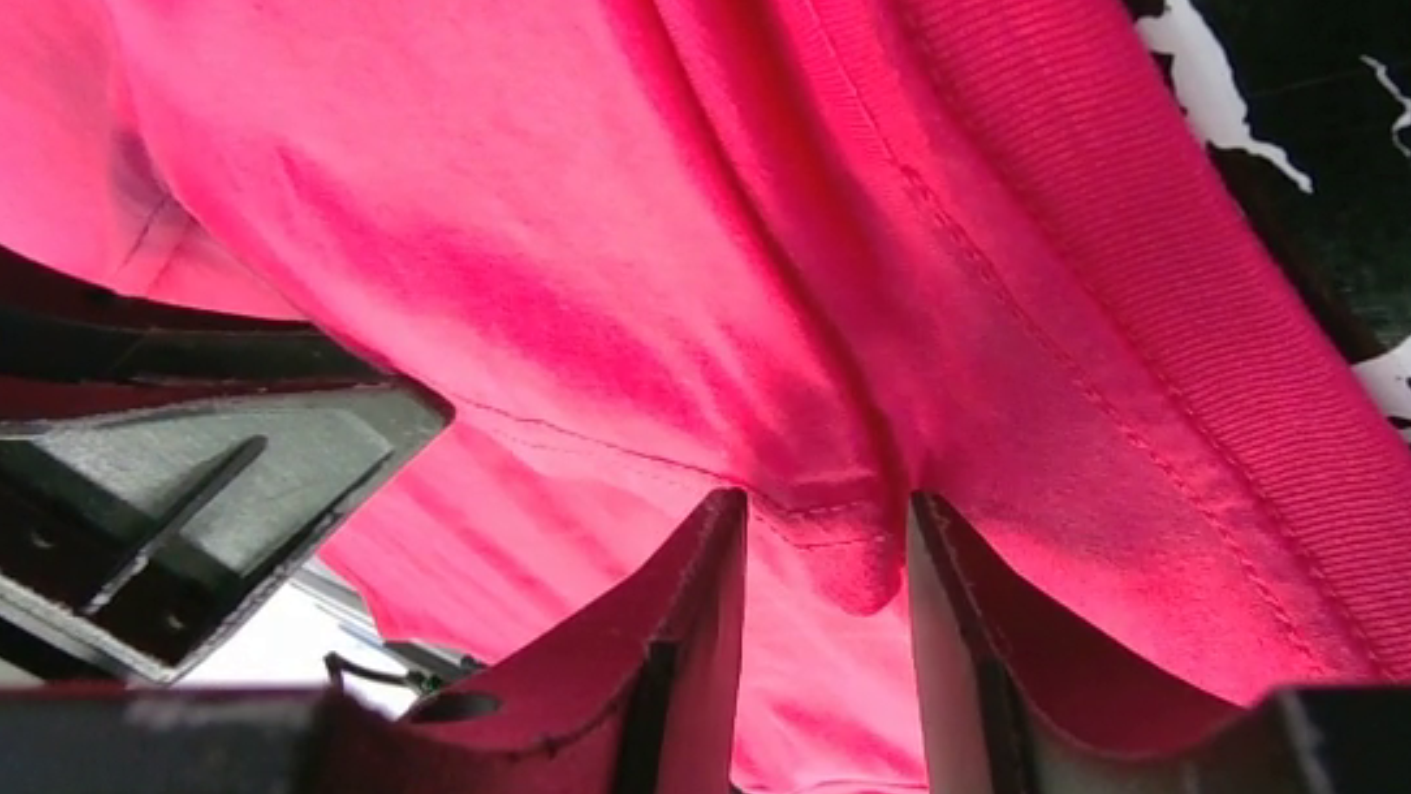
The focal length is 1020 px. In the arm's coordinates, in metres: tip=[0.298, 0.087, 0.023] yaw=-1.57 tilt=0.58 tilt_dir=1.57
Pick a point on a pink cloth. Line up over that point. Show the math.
Pink cloth: at (688, 100)
Where the gripper would land: (838, 491)
Offset right in the image ~ -0.021 m
Offset up in the image ~ 0.059 m
Image right, in the arm's axes = (cos(yaw), sin(yaw)) = (cos(-1.57), sin(-1.57)) = (0.001, -1.000)
Image up, in the arm's axes = (-sin(yaw), cos(yaw)) = (1.000, 0.001)
Move = offset right * image right + offset up * image up = -0.021 * (0.001, -1.000) + 0.059 * (1.000, 0.001) = (0.059, 0.021) m
New position = tip + move = (0.298, 0.087) + (0.059, 0.021) = (0.357, 0.108) m
Length of the move = sqrt(0.059**2 + 0.021**2) = 0.063 m
Lined up to begin with (within 0.02 m)? 0.063 >= 0.02, so no
